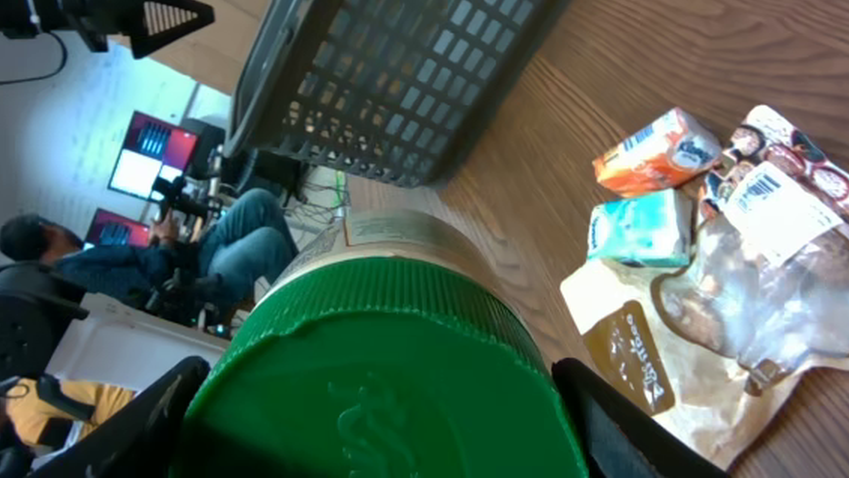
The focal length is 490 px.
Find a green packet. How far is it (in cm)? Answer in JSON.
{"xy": [637, 236], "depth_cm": 35.9}
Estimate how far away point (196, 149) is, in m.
3.01
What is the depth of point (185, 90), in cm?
376.4
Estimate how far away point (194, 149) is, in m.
2.99
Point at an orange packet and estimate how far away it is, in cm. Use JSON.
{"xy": [658, 160], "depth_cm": 35.1}
